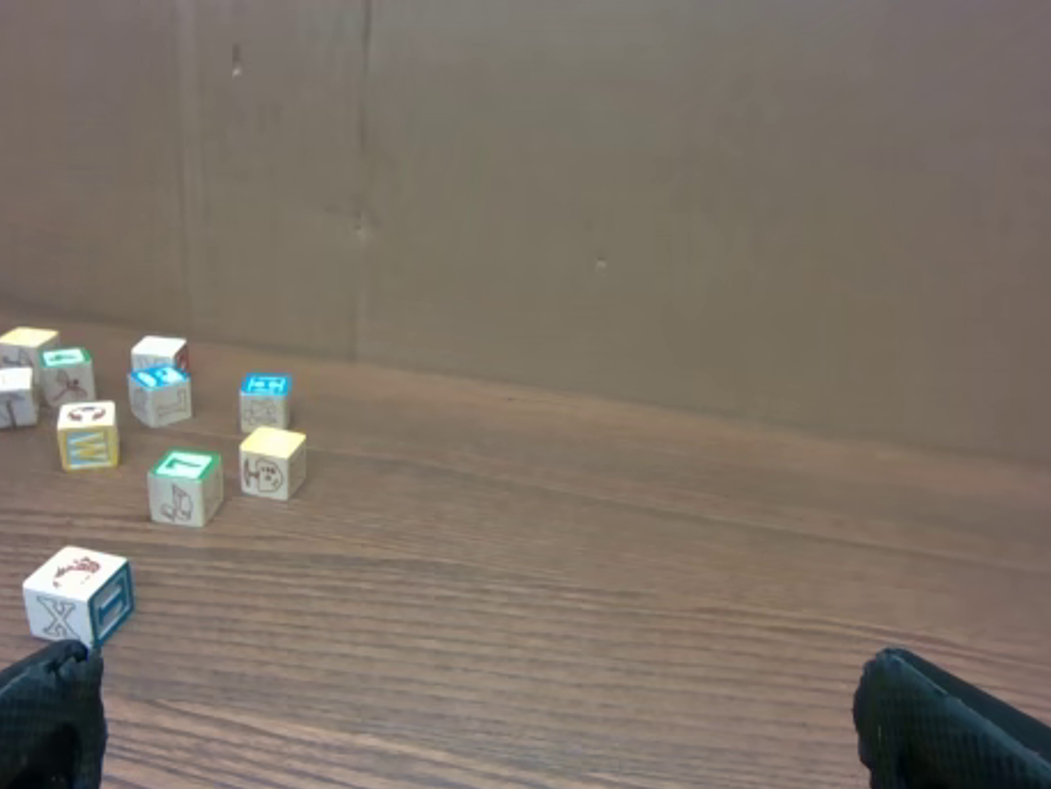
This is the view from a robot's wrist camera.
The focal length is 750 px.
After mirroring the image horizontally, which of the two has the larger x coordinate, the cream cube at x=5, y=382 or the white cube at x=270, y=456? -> the cream cube
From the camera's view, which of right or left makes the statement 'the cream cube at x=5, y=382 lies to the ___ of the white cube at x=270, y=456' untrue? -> right
